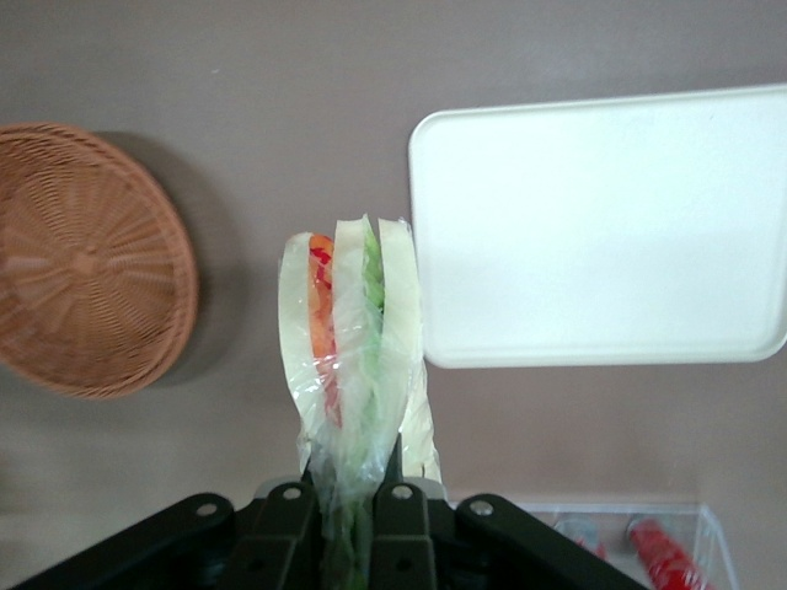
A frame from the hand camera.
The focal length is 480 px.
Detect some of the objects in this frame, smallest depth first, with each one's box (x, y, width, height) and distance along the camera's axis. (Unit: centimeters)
- white rectangular tray: [409, 86, 378, 282], 47.7 cm
- red bottle: [628, 519, 85, 71], 49.1 cm
- brown wicker basket: [0, 123, 198, 275], 53.7 cm
- clear plastic container: [519, 504, 221, 86], 56.6 cm

